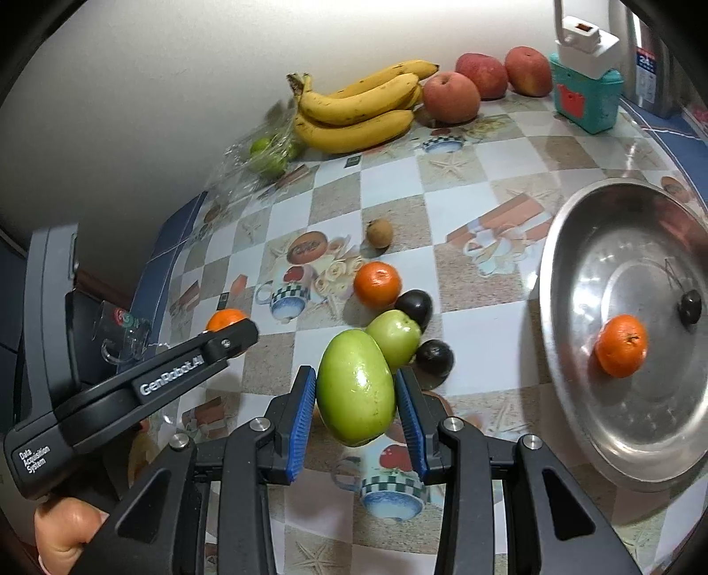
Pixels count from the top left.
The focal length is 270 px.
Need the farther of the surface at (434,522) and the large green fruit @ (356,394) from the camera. The surface at (434,522) is deeper.
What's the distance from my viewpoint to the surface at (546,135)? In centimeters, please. Roughly 20.0 centimeters.
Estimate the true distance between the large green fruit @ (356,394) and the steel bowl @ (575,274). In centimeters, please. The distance is about 17.9 centimeters.
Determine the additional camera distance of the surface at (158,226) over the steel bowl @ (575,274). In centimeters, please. Close to 50.6 centimeters.
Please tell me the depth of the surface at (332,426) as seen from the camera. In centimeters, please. I'd estimate 10.7 centimeters.
